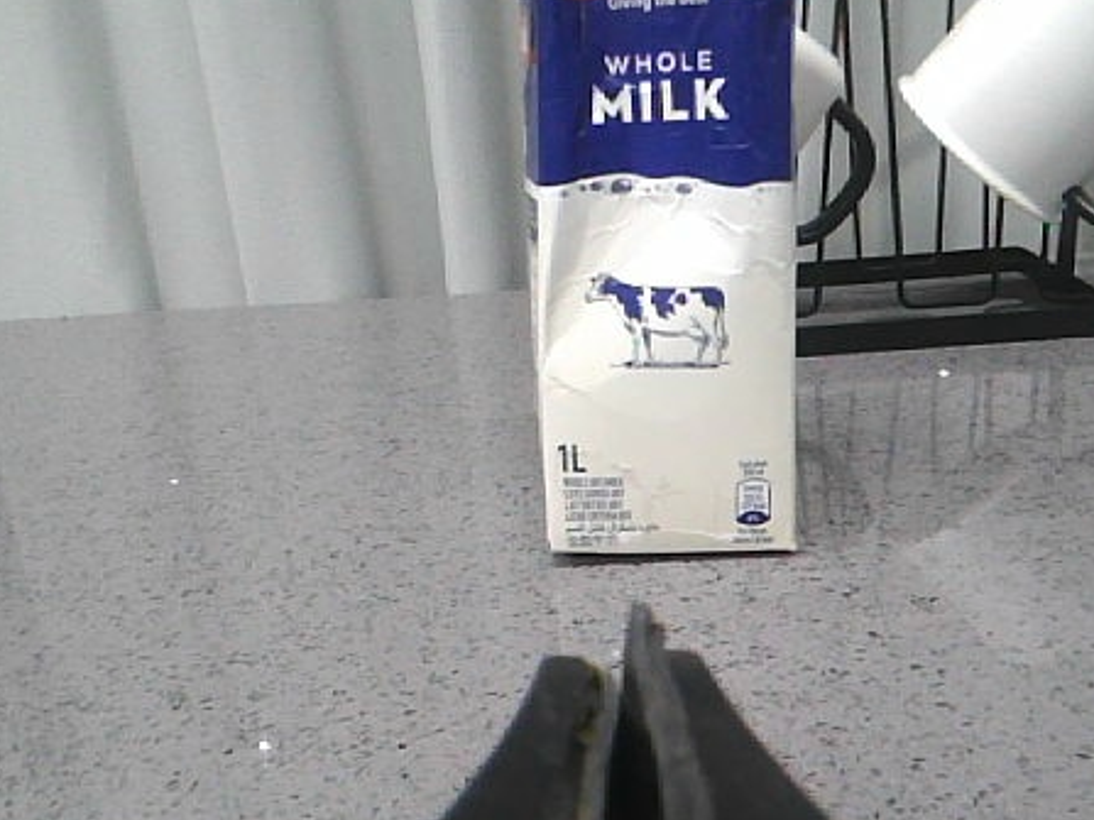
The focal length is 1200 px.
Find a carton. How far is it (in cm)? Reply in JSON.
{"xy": [657, 25], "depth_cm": 30.8}
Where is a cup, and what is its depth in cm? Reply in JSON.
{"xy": [1065, 59], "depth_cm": 47.9}
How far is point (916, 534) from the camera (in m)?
0.371
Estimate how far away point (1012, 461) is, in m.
0.423
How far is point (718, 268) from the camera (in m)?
0.326
